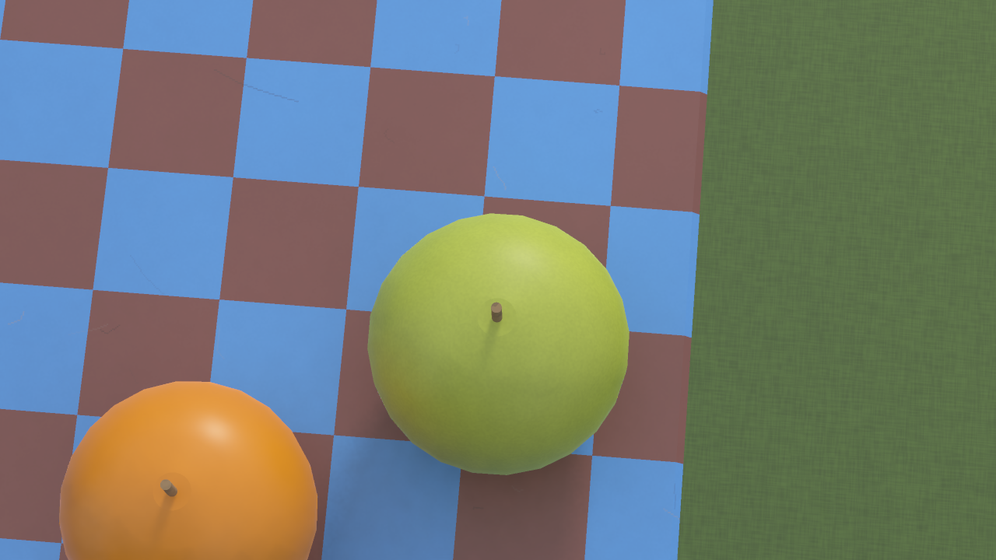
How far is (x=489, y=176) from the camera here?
0.633 meters

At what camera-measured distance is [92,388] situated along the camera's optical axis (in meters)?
0.621

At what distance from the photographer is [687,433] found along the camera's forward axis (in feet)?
4.919

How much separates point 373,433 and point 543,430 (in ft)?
0.211

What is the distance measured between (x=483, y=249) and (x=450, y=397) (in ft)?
0.119

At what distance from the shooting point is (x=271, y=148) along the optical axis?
2.085 ft

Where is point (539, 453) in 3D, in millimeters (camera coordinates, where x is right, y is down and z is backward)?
(10, 42, -575)

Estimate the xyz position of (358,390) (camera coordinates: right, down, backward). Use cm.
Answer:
(-3.6, 2.9, -62.0)

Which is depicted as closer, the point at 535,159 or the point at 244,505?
the point at 244,505

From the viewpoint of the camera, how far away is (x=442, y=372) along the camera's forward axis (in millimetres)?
564

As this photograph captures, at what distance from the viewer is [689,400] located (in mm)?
1504

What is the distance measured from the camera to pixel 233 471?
560mm

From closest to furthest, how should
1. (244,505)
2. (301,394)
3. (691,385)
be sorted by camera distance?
(244,505)
(301,394)
(691,385)

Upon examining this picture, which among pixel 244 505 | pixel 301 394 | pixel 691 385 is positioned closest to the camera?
pixel 244 505

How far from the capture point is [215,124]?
0.637 meters

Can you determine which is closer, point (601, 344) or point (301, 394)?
point (601, 344)

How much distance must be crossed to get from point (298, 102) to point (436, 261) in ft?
0.288

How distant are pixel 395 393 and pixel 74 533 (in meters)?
0.083

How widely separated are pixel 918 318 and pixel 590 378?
0.976 m

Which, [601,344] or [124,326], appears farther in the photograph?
[124,326]

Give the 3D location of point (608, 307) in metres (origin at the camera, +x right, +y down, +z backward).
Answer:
(0.027, 0.007, -0.577)

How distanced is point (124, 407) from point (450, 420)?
0.257 ft

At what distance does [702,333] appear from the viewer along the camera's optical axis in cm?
151.4
